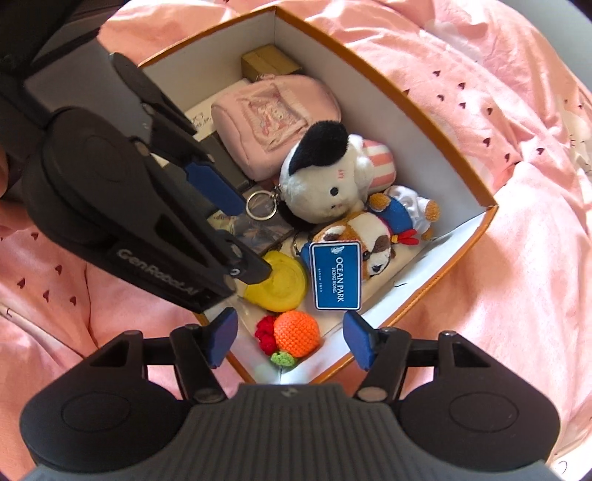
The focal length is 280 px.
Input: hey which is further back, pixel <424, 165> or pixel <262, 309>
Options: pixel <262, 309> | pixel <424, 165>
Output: pixel <262, 309>
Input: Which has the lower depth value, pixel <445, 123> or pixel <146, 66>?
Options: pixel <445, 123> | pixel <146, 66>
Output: pixel <146, 66>
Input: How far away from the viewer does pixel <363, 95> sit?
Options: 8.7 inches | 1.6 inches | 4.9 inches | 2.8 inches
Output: 8.7 inches
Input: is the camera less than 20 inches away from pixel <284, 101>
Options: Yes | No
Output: Yes
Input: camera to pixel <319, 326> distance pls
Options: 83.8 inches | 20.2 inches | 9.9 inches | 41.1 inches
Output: 9.9 inches
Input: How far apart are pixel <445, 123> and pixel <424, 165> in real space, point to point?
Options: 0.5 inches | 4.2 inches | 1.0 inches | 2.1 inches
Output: 4.2 inches
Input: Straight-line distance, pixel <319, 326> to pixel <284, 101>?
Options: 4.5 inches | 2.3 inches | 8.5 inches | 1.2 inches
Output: 8.5 inches
